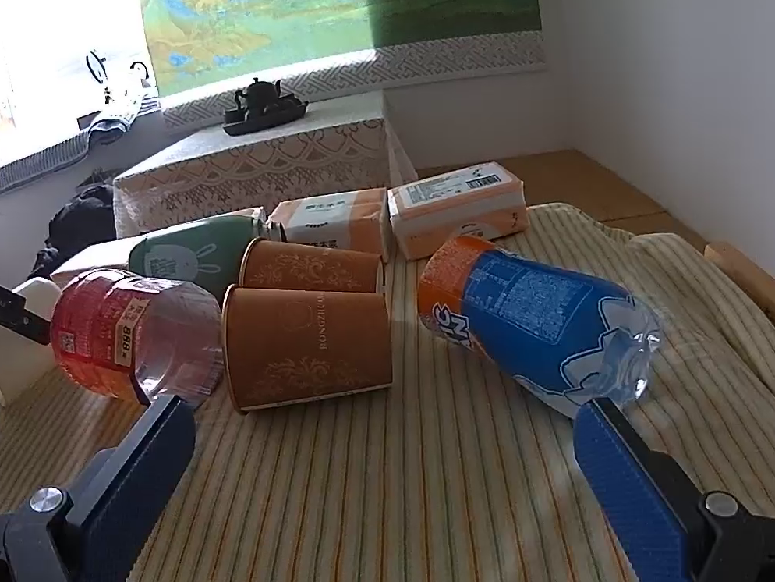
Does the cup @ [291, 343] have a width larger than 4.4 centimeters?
Yes
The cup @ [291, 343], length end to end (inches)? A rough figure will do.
Approximately 3 inches
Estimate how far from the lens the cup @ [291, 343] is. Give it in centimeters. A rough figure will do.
Approximately 23 centimeters
